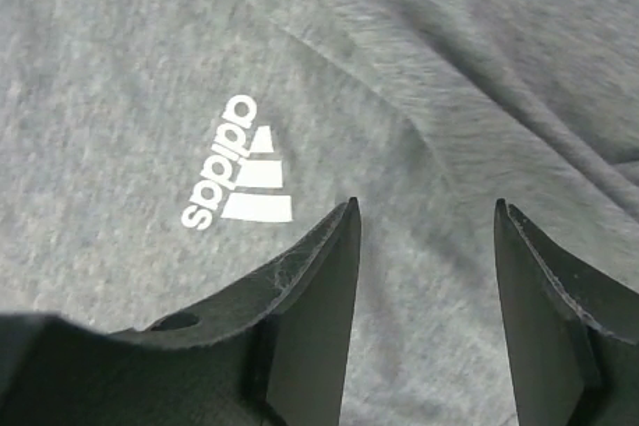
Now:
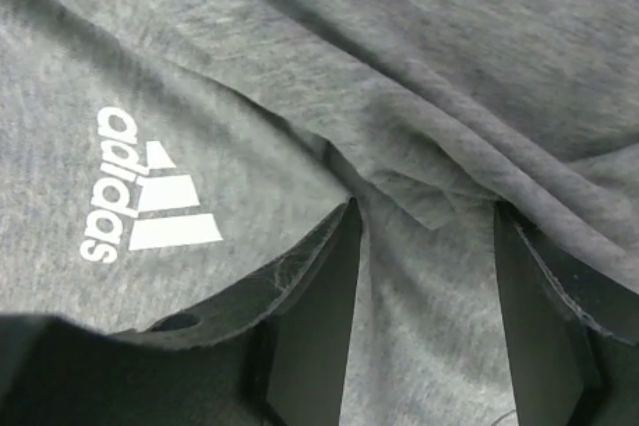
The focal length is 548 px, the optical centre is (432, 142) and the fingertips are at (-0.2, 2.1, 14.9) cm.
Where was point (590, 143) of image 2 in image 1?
[635, 150]
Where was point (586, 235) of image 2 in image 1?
[623, 221]
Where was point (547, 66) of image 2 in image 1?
[609, 82]
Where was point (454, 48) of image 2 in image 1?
[539, 62]
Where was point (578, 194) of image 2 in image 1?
[618, 191]
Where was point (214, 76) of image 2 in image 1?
[349, 67]
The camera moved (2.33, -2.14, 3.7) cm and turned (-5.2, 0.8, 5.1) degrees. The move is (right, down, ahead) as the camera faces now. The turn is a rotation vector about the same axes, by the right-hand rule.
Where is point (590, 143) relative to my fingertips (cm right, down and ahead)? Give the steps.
In image 1: (635, 150)
Lens distortion: small
Corrected for the turn = (635, 150) rotated by (5.2, -0.8, -5.1) degrees = (625, 83)
Parallax in y = 83 - 143 = -60 px
Pixels from centre = 83 - 142 = -59 px
Depth = (focal length * move down - pixels from centre * move ahead) / parallax = (548 * (-2.14) - (-59) * 3.7) / (-60) = (-1172.72 - (-218.3)) / (-60) = -954.42 / (-60) = 15.9 cm
Right of the camera = (x - centre x) * depth / focal length = (590 - 432) * 15.9 / 548 = 4.6 cm
Down from the camera = (y - centre y) * depth / focal length = (143 - 142) * 15.9 / 548 = 0.0 cm
Offset = (right, down, depth) - fingertips = (4.6, 0.0, 15.9) - (-0.2, 2.1, 14.9) = (4.8, -2.1, 1.0) cm
Between the fingers? no
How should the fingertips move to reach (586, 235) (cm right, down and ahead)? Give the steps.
In image 1: (623, 221)
Lens distortion: small
Corrected for the turn = (623, 221) rotated by (5.2, -0.8, -5.1) degrees = (617, 154)
Parallax in y = 154 - 235 = -81 px
Pixels from centre = 154 - 142 = 12 px
Depth = (focal length * move down - pixels from centre * move ahead) / parallax = (548 * (-2.14) - 12 * 3.7) / (-81) = (-1172.72 - 44.4) / (-81) = -1217.12 / (-81) = 15.0 cm
Right of the camera = (x - centre x) * depth / focal length = (586 - 432) * 15.0 / 548 = 4.2 cm
Down from the camera = (y - centre y) * depth / focal length = (235 - 142) * 15.0 / 548 = 2.5 cm
Offset = (right, down, depth) - fingertips = (4.2, 2.5, 15.0) - (-0.2, 2.1, 14.9) = (4.4, 0.4, 0.1) cm
Between the fingers? maybe
